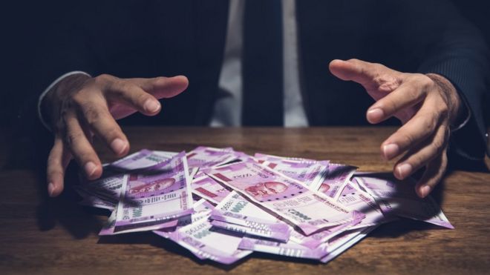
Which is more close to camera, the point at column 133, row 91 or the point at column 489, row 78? the point at column 133, row 91
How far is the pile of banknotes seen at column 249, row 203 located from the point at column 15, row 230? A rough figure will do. 23cm
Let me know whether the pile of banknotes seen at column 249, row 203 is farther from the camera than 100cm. no
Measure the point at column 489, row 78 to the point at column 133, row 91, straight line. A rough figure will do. 50cm
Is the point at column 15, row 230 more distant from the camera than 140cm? no
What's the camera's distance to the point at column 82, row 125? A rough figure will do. 63cm
